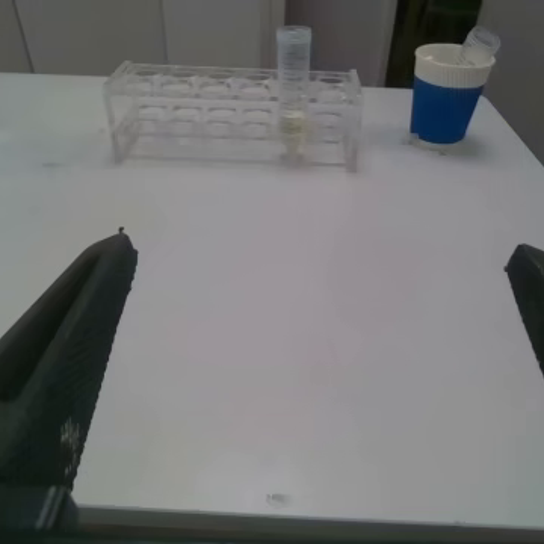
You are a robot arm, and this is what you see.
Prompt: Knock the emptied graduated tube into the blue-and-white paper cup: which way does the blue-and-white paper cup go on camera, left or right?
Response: right

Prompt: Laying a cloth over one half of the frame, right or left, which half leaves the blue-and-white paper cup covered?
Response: right

